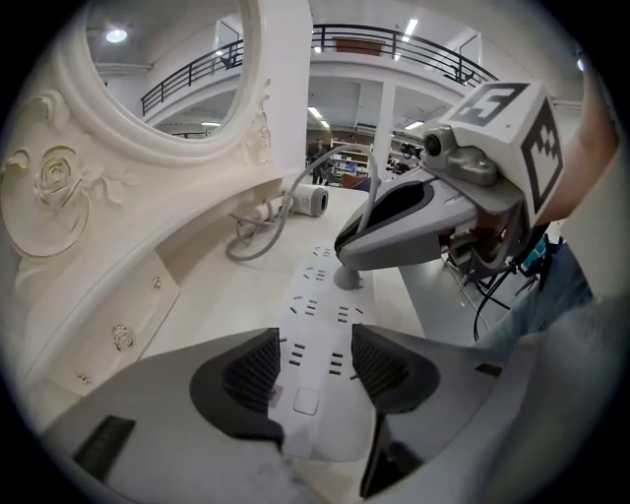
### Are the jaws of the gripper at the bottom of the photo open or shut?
Open

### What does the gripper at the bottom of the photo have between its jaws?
The jaws are around the near end of a white power strip, though it isn't clear whether they are touching it.

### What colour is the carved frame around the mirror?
The carved frame is a creamy white.

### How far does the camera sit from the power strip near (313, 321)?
Around 11.2 centimeters

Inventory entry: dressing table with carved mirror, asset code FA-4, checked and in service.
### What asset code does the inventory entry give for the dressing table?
The asset code given for the dressing table is FA-4.

